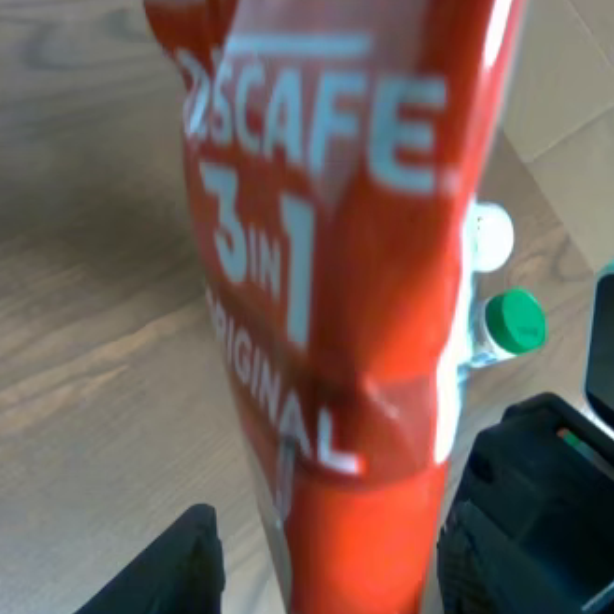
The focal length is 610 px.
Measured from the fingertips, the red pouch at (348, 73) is 69 mm away.
